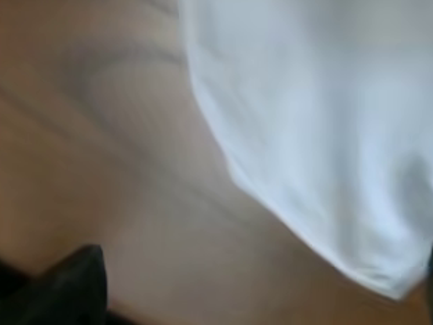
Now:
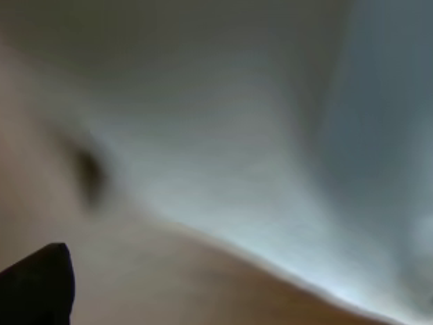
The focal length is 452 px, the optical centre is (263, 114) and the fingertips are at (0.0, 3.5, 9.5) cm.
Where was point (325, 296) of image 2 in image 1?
[327, 261]
